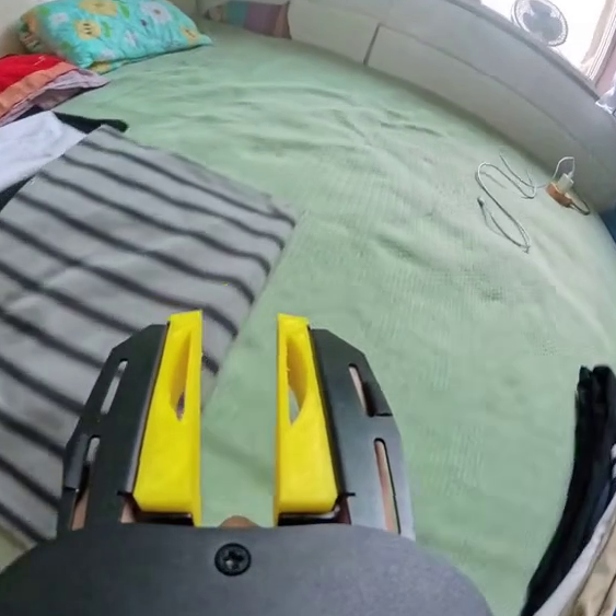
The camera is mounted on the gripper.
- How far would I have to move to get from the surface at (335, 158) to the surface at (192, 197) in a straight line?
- About 239 millimeters
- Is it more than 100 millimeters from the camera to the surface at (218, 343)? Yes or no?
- Yes
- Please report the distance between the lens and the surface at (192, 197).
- About 267 millimeters
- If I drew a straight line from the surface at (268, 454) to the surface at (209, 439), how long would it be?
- About 43 millimeters
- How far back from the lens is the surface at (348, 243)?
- About 316 millimeters
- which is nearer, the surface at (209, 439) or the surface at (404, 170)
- The surface at (209, 439)
